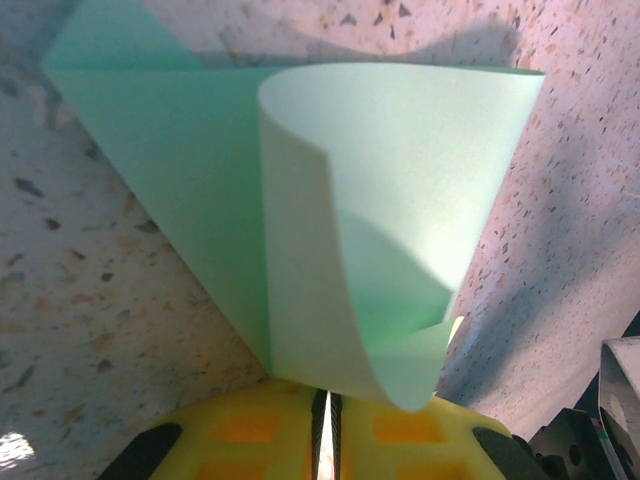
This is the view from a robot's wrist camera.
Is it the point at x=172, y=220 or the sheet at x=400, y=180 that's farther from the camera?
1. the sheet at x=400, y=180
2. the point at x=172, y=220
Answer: 1.
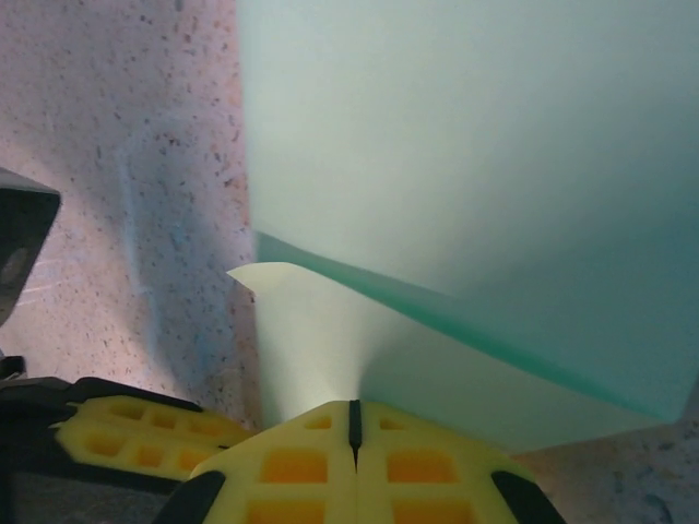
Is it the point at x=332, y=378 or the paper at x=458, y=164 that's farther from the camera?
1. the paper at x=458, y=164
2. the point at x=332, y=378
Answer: 2.
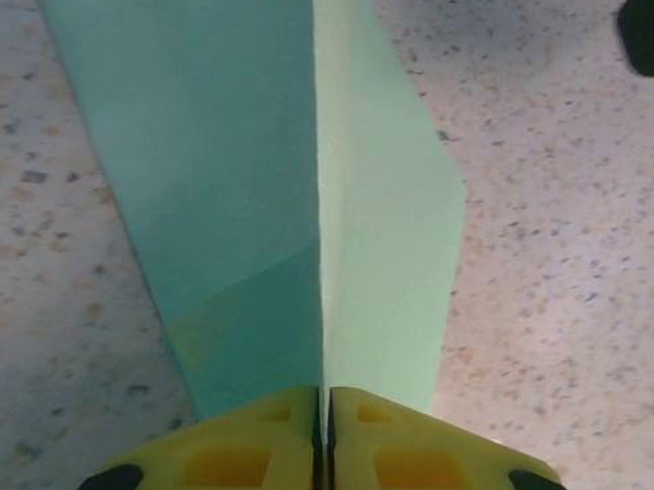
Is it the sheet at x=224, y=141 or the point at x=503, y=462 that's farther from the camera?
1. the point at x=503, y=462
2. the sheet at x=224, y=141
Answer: 2.
